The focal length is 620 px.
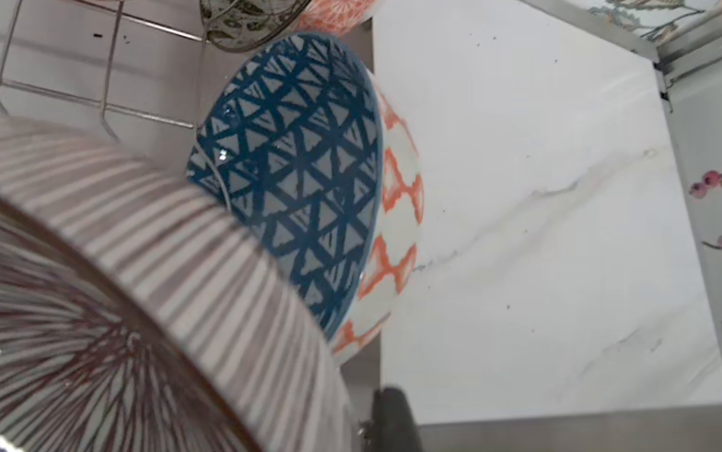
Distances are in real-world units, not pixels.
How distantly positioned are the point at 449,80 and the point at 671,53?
31.3cm

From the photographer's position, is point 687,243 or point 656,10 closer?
point 687,243

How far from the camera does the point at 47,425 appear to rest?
131 millimetres

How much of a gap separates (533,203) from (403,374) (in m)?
0.147

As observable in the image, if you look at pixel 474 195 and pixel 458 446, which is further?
pixel 474 195

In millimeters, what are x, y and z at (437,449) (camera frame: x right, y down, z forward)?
(24, 62, 215)

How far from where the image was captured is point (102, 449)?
0.432 feet

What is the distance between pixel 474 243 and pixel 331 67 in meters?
0.192

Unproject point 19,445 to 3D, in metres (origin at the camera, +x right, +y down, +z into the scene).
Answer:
(-0.066, 0.038, 0.130)

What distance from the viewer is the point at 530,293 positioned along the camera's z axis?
0.395 m

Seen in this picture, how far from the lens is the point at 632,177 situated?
482 mm

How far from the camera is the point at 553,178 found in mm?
432

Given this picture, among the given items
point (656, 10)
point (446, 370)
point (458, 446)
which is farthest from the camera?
point (656, 10)

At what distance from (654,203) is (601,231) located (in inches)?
2.87

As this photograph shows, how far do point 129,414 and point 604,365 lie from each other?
0.346 metres

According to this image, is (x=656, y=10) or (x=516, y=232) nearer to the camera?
(x=516, y=232)

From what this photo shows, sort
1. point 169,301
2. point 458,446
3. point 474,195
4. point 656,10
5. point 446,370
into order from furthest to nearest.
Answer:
point 656,10
point 474,195
point 446,370
point 458,446
point 169,301

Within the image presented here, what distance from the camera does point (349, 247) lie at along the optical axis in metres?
0.182

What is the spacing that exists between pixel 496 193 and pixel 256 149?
0.196m

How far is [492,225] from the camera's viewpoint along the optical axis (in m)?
0.392

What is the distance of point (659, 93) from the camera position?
0.536 meters

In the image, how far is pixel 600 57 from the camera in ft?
1.648

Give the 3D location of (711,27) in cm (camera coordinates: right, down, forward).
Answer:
(32.3, -17.2, 55.5)
